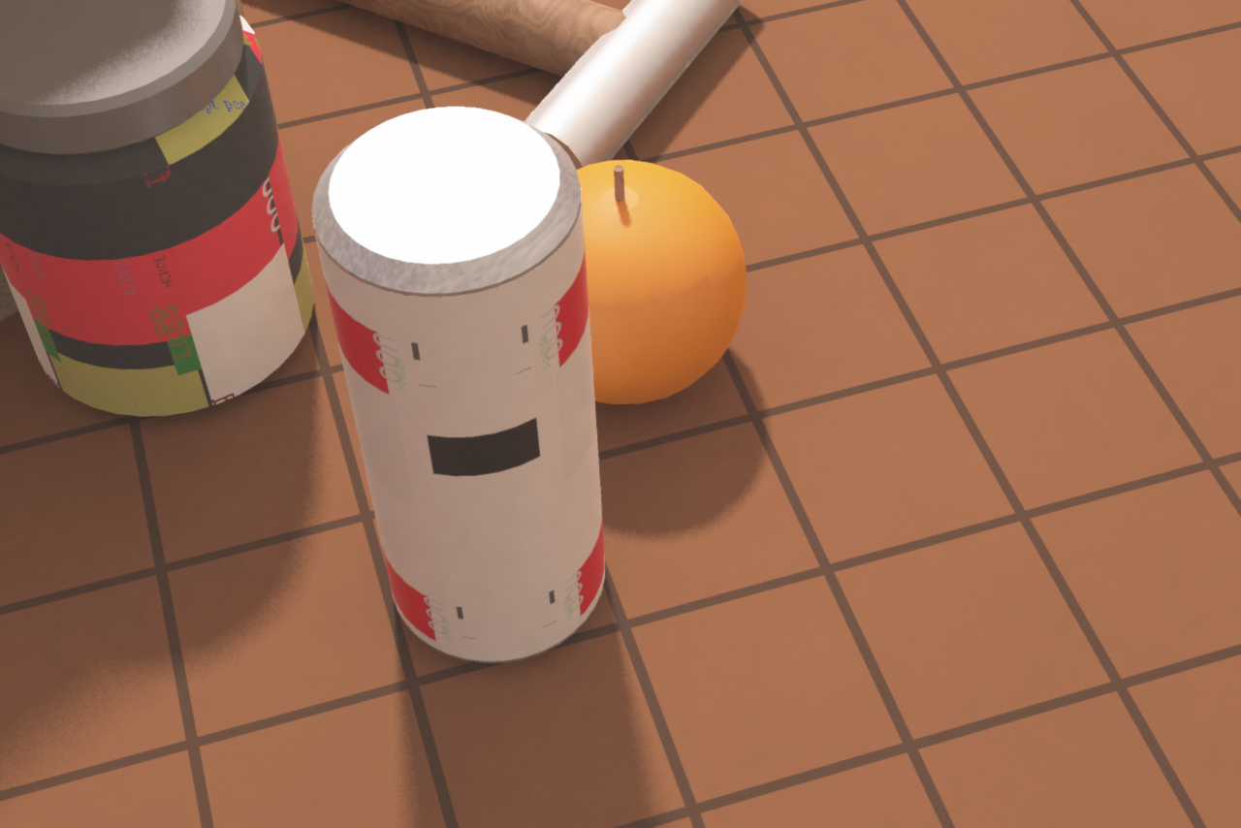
**in the picture how much farther away the spot at [654, 412] is than the spot at [480, 211]
Round it. Reply in plain English.**
The gap is 0.14 m.

**in the picture how much farther away the spot at [222, 120] is than the can at pixel [469, 374]
Round it. Reply in plain English.**
The gap is 0.08 m.

**in the picture how much farther away the spot at [567, 144] is than the spot at [401, 602]
Round it. Reply in plain English.**
The gap is 0.09 m.

